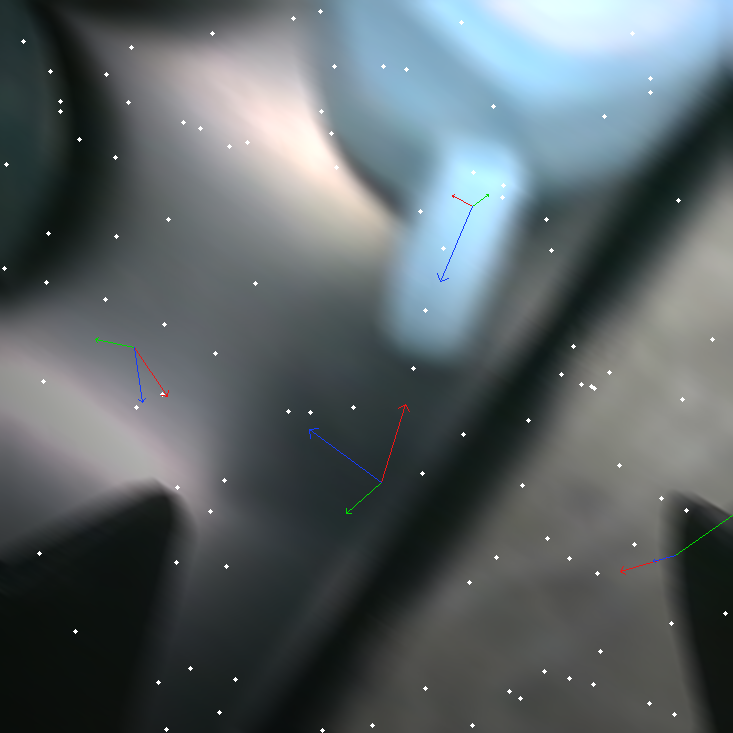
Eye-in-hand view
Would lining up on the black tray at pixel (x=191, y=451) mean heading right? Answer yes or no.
No
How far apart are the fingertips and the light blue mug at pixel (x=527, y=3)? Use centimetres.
Something like 8.1 centimeters.
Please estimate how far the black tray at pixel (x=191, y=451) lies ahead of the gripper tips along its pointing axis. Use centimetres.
Around 5.9 centimeters to go.
